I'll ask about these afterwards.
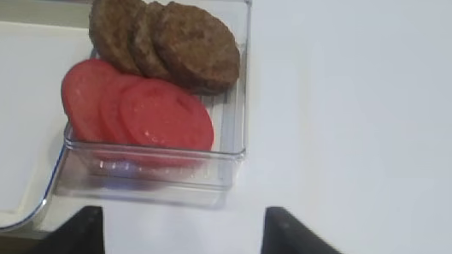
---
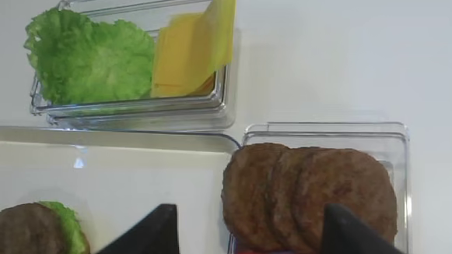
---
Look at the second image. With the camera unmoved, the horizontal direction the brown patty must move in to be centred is left.
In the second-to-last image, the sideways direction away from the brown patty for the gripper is right.
